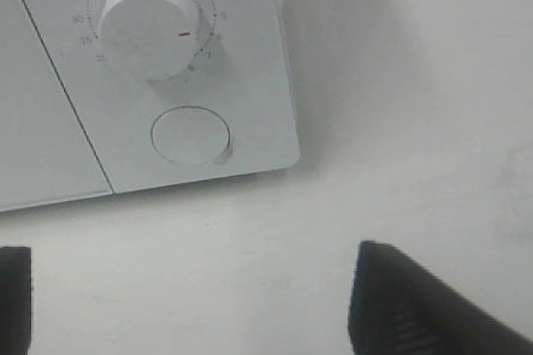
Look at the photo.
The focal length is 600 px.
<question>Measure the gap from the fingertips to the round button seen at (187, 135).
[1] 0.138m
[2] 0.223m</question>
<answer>1</answer>
